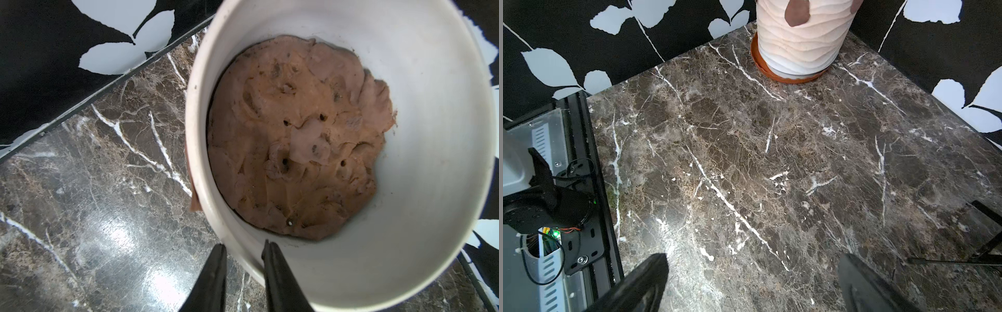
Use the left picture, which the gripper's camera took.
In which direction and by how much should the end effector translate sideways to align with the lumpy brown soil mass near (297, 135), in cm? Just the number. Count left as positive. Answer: -4.6
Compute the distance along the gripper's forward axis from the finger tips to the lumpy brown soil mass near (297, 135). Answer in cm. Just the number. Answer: 8.1
